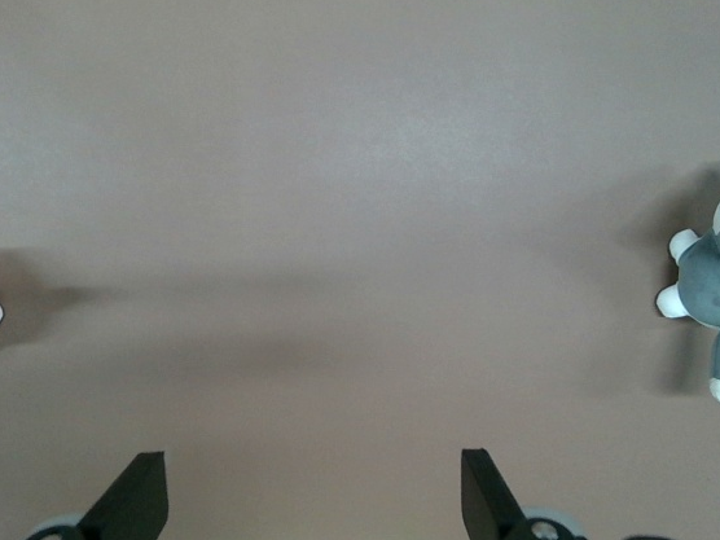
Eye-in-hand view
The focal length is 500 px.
- Estimate the distance that separates pixel x=585, y=51 and pixel x=371, y=64. Report lengths in inches. Just the number.
= 10.0
- I want to know how far pixel x=469, y=468 is from pixel x=232, y=11. Report lengths in inches. Just the number.
= 23.5
- From where this photo was taken, how far away is pixel x=232, y=11 (inches)? Just the number.
= 22.9
